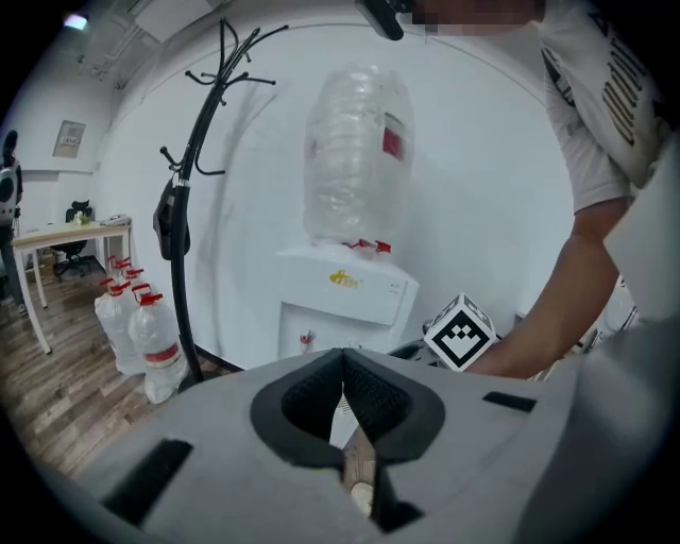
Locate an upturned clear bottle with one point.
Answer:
(356,160)

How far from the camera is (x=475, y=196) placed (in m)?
0.507

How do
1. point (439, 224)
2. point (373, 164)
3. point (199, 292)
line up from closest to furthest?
point (373, 164), point (439, 224), point (199, 292)

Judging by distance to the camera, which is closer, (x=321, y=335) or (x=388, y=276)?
(x=388, y=276)

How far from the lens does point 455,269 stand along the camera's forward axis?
0.566 meters

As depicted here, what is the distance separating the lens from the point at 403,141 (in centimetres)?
32.1

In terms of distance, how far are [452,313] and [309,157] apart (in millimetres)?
426

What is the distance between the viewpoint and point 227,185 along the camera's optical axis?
1.889 feet

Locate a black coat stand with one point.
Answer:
(181, 211)

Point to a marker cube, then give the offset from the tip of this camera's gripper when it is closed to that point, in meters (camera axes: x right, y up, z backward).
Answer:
(463, 332), offset (0.138, -0.020, -0.046)

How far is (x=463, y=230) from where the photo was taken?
537 millimetres

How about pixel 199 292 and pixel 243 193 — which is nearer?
pixel 243 193

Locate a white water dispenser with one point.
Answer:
(341,304)

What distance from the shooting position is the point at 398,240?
1.862 feet

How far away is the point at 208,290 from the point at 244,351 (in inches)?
14.83

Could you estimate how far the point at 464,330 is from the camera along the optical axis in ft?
0.511

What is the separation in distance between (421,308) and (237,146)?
106.9cm

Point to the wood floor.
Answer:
(43,425)

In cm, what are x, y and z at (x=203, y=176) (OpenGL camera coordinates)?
(-66.6, 45.6, -57.3)

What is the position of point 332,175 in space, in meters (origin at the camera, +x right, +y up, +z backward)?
(-0.018, 0.205, -0.317)

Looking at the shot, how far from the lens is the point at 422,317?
612 mm

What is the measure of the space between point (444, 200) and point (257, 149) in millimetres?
788
